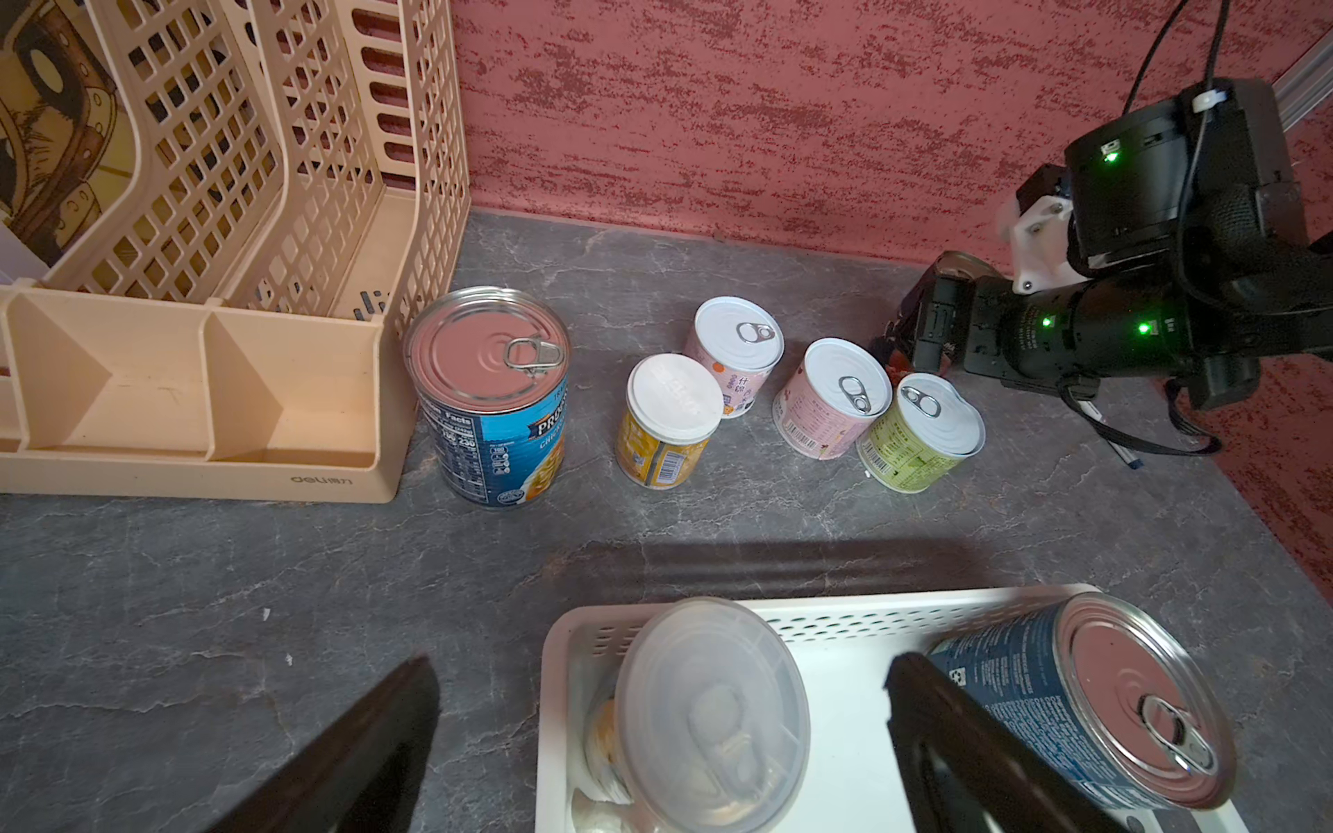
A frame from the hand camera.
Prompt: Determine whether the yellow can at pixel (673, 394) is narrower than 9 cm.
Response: yes

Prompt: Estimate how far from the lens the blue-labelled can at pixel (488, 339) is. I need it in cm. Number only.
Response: 26.2

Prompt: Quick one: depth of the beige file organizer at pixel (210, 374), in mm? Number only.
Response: 249

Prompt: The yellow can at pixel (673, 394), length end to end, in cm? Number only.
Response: 9.3

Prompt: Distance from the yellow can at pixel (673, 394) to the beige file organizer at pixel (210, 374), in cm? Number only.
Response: 25.6

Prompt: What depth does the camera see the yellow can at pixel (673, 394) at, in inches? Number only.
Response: 12.3

